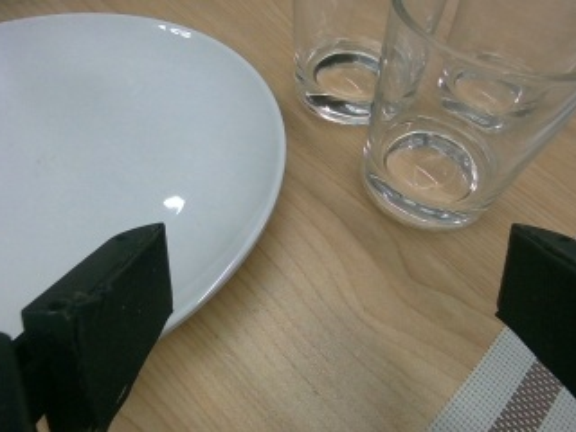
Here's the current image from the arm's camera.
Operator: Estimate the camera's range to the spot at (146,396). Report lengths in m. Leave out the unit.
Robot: 0.132
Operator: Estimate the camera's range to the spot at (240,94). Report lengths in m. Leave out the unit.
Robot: 0.192
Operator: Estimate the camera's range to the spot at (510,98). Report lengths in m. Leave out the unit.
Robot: 0.107
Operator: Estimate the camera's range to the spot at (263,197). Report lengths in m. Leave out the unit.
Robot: 0.151
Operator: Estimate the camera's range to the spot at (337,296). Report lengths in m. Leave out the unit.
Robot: 0.154
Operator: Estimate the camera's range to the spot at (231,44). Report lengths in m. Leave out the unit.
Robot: 0.249
